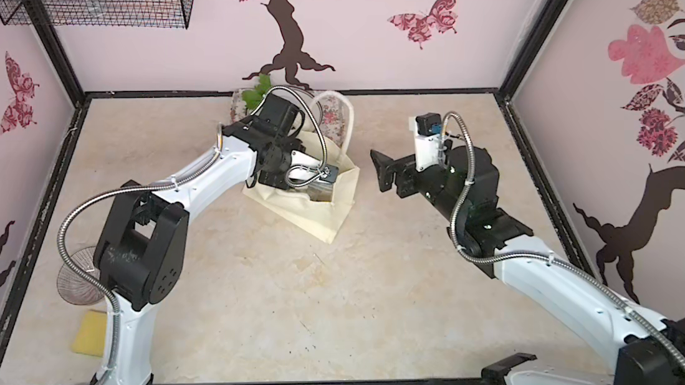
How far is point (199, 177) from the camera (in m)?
0.587
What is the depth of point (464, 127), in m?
0.584
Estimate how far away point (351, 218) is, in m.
0.992
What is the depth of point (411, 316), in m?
0.862
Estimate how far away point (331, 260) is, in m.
0.929
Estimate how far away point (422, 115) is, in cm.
71.8
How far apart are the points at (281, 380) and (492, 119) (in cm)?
83.0
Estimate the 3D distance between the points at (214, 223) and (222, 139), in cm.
38.0
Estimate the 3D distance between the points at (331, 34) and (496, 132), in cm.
49.0
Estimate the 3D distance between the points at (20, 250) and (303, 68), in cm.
80.8
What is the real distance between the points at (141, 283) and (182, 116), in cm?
71.9
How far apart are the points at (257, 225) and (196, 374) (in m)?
0.311
